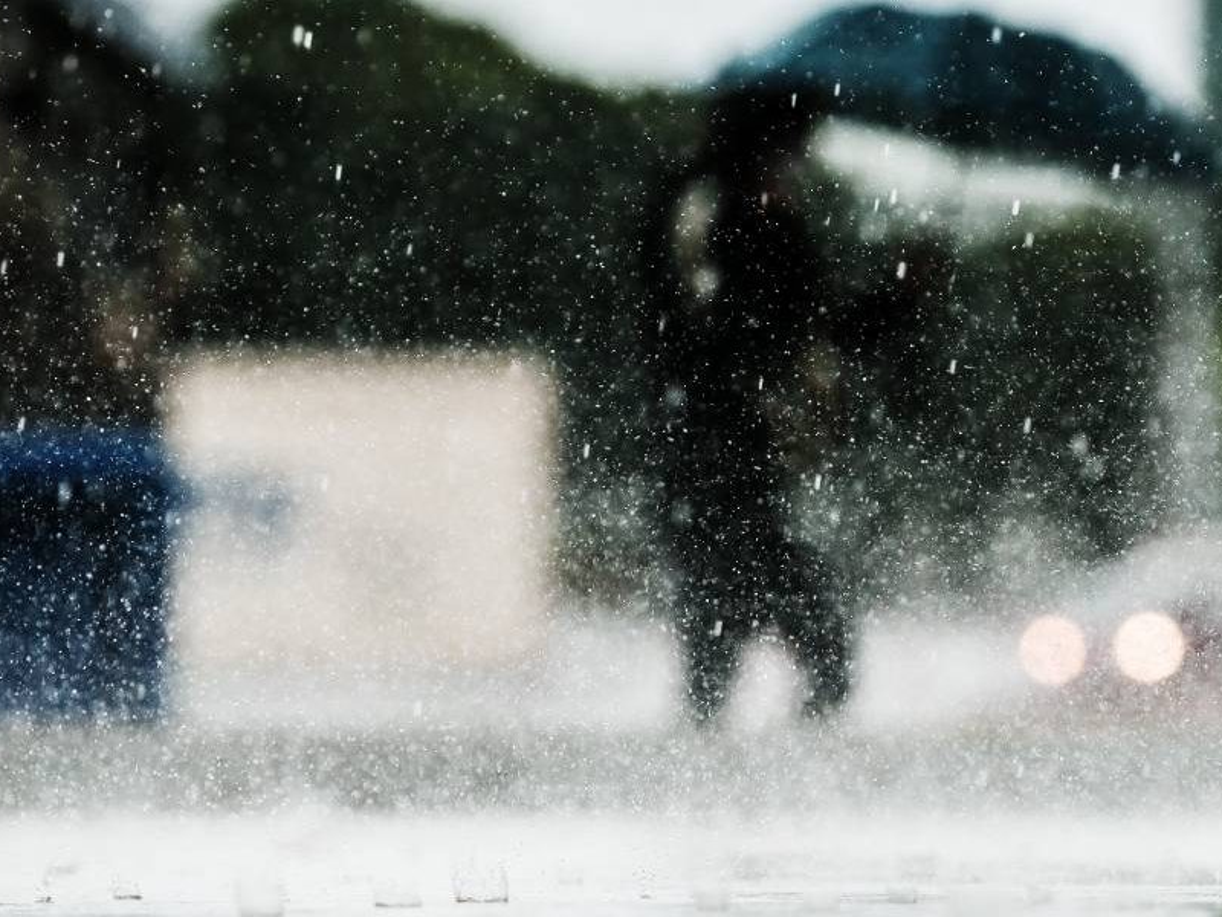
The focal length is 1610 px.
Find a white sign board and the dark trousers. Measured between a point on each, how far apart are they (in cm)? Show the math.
White sign board: pixel (359, 514), depth ≈ 449.2 cm
Dark trousers: pixel (746, 576), depth ≈ 446.6 cm
Gap across the image ≈ 108.9 cm
Depth gap = 449.2 - 446.6 = 2.6 cm
Total distance = √(gap across the image² + depth gap²) = √(108.9² + 2.6²) = 108.9 cm
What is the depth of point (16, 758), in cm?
445.1
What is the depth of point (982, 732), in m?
4.49
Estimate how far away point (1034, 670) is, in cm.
448.0
